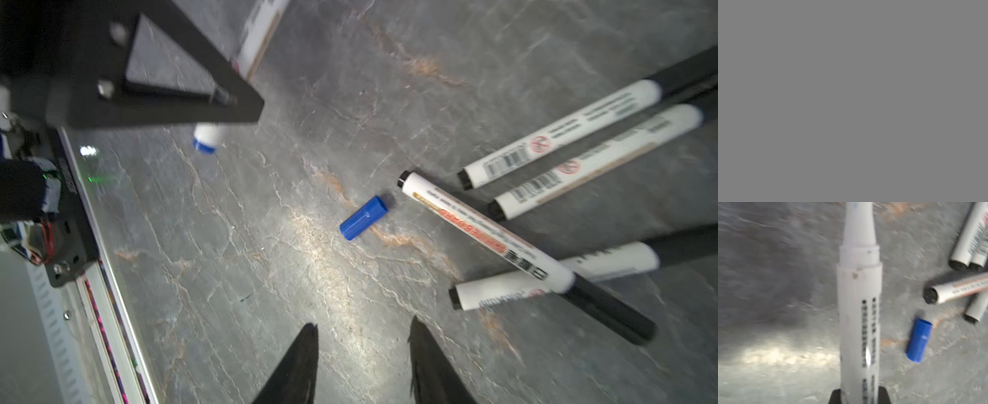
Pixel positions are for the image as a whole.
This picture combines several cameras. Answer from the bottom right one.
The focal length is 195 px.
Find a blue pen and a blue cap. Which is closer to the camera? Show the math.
Blue pen: at (860, 300), depth ~ 5.6 cm
Blue cap: at (919, 340), depth ~ 17.1 cm
Depths: 5.6 < 17.1
Answer: blue pen
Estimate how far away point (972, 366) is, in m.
0.255
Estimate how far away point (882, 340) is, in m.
0.162
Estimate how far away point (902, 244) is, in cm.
14.6
